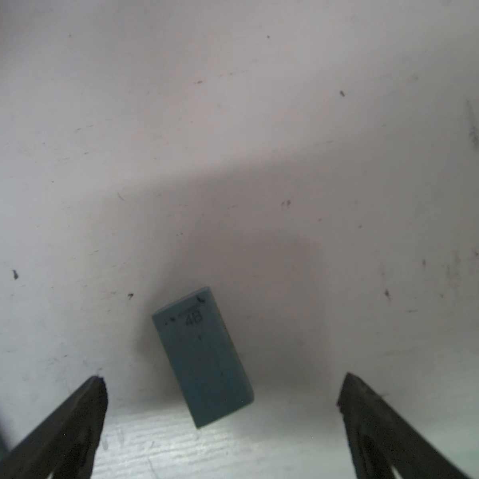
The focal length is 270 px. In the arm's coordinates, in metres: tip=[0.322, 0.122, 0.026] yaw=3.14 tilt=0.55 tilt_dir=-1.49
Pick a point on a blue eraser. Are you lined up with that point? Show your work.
Blue eraser: pixel (208, 370)
Where the gripper would land: (224, 379)
Error right in the image ≈ -0.007 m
Error up in the image ≈ 0.003 m
Image right, in the arm's axes = (cos(yaw), sin(yaw)) = (cos(3.14), sin(3.14)) = (-1.000, 0.002)
Image up, in the arm's axes = (-sin(yaw), cos(yaw)) = (-0.002, -1.000)
Move = error right × image right + error up × image up = -0.007 × (-1.000, 0.002) + 0.003 × (-0.002, -1.000) = (0.007, -0.003) m
Target = tip + move = (0.322, 0.122) + (0.007, -0.003) = (0.329, 0.119) m
Length of the move = √(0.007² + (-0.003)²) = 0.008 m
Lined up (within 0.02 m)? 0.008 < 0.02, so yes
